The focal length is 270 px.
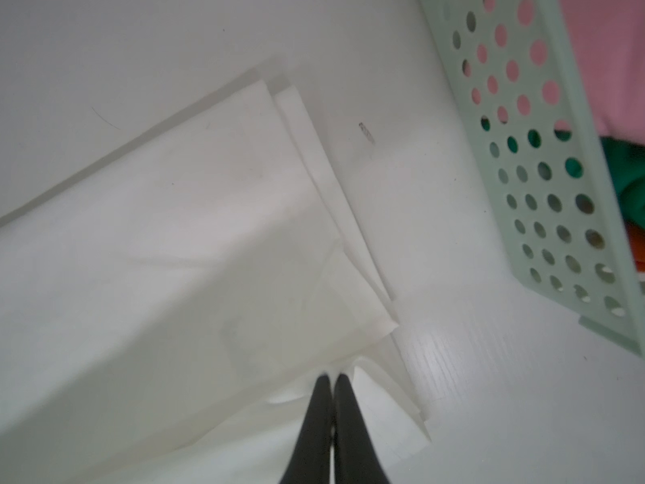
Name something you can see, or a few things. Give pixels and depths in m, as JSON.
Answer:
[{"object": "mint-green perforated basket", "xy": [532, 188], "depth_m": 0.132}]

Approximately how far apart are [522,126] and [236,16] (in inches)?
6.78

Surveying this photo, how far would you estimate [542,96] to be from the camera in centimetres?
10.5

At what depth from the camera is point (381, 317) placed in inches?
7.37

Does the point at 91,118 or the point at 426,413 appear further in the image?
the point at 426,413

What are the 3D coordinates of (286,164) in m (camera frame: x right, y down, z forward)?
(-0.023, -0.047, 0.175)

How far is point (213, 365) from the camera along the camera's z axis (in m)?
0.19

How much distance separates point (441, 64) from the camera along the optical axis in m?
0.17

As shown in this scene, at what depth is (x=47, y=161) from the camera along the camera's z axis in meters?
0.18

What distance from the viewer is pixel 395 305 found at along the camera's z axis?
0.19 meters

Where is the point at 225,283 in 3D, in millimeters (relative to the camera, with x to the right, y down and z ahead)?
(-65, 26, 184)

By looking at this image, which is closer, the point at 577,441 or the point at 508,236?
the point at 508,236

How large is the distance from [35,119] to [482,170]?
284mm

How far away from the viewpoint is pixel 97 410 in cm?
19.5

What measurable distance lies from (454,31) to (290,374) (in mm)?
218

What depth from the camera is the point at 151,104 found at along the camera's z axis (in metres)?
0.17

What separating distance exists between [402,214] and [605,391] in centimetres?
20.2

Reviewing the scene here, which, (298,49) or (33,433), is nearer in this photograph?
(298,49)
